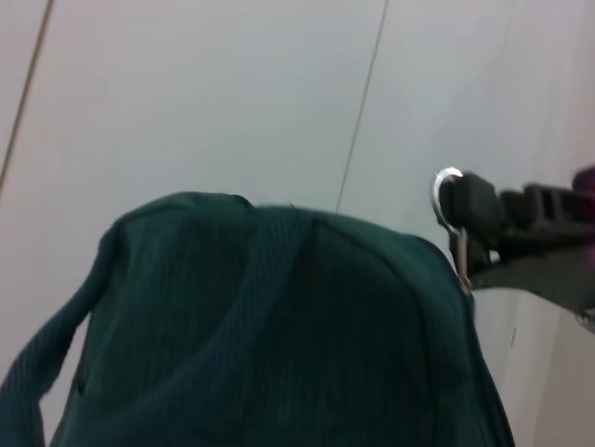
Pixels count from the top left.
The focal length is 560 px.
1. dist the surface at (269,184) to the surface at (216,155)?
7.6 cm
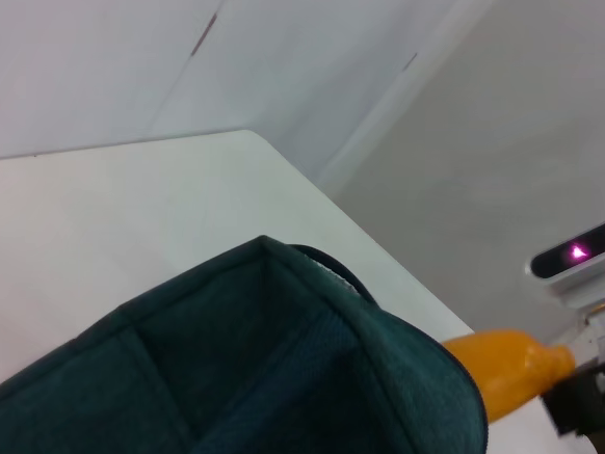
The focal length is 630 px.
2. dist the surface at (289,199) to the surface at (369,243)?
12.6 cm
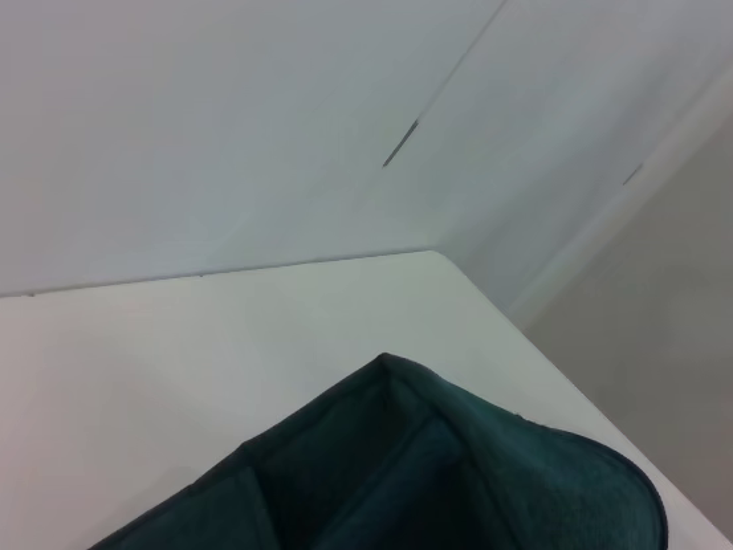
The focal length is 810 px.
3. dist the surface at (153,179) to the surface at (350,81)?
13.4 cm
